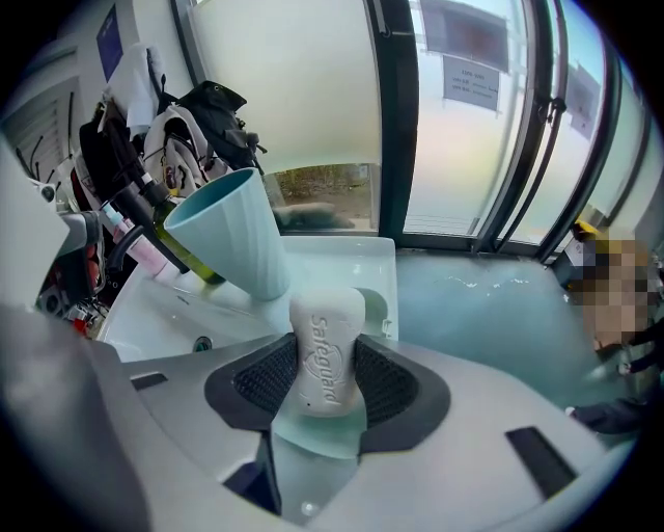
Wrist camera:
Going by depth from the camera, is the spot at pixel 455,340 the nearer one relative to the spot at pixel 434,201? Answer: yes
What's the camera depth reading for the spot at pixel 465,253? Round it. Answer: 103 cm
Range to the spot at pixel 402,150? Round it. Answer: 62 cm
